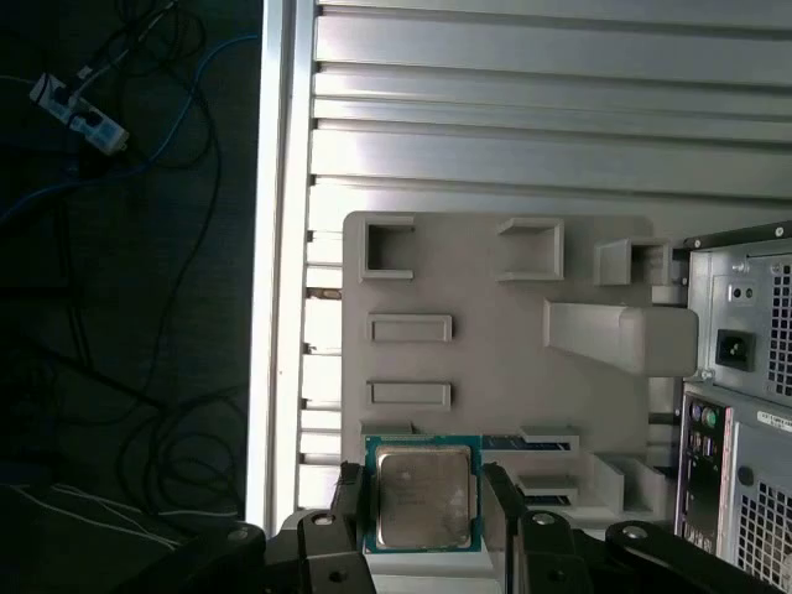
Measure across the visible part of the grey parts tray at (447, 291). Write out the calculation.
Real span ≈ 15.4 cm
Edges: (495, 433), (497, 214)
Span in pixels = sqrt((497 - 495)^2 + (433 - 214)^2) = 219 px
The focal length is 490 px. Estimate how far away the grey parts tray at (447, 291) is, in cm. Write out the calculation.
Depth = focal length * real span / span in pixels = 490 * 15.4 / 219 = 34.5 cm
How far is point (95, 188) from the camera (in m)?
1.158
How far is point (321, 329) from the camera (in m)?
0.349
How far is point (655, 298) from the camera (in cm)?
35.0
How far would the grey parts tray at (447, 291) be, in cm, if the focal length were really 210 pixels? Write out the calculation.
Depth = focal length * real span / span in pixels = 210 * 15.4 / 219 = 14.8 cm
